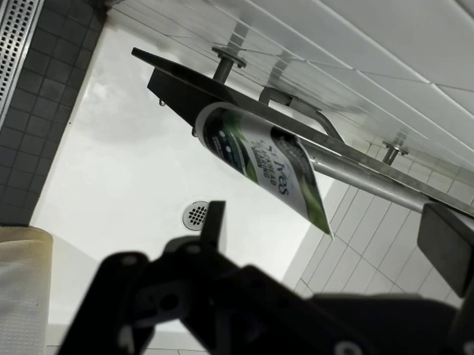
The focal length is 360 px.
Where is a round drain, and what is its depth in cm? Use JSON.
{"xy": [195, 212], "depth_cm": 128.5}
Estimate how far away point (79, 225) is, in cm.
110.4
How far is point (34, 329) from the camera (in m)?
0.729
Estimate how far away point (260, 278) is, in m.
0.093
